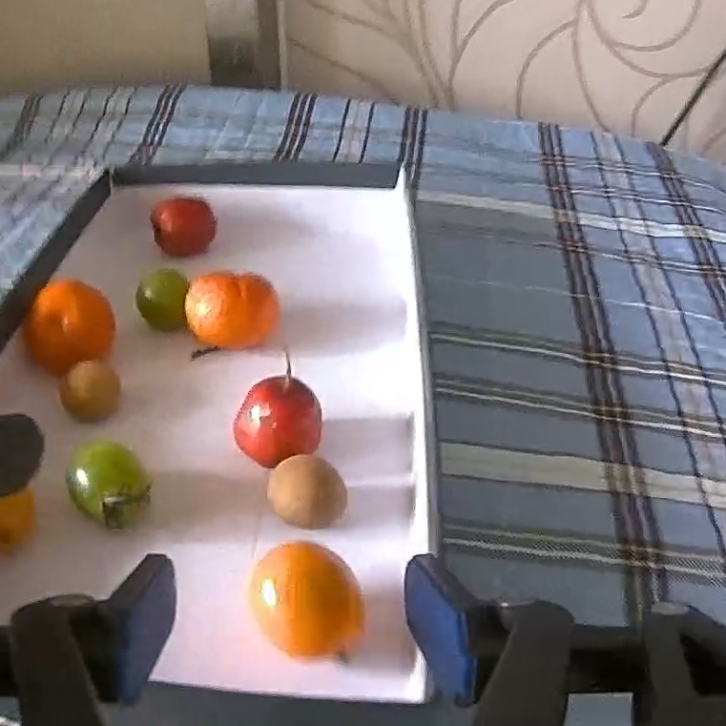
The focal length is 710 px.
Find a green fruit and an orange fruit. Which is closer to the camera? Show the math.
Green fruit: pixel (106, 476), depth ≈ 22.8 cm
Orange fruit: pixel (302, 588), depth ≈ 18.5 cm
Depths: 18.5 < 22.8
Closer to the camera: orange fruit
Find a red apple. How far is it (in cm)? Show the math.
Pixel: (180, 222)
Edges: (153, 227), (216, 227)
Span in pixels = 216 - 153 = 63 px
True span ≈ 3.4 cm
Depth = focal length · true span / span in pixels = 710 · 3.4 / 63 = 38.3 cm
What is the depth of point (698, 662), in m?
0.074
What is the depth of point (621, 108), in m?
0.581
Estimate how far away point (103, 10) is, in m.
0.598
